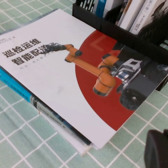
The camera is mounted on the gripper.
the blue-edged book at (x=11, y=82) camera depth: 375 millimetres
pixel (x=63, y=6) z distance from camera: 625 millimetres
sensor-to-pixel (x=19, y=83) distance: 350 millimetres
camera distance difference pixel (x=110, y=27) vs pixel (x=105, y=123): 144 millimetres
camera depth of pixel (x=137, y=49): 428 millimetres
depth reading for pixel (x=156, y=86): 366 millimetres
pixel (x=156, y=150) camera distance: 92 millimetres
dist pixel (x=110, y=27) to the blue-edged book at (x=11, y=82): 229 millimetres
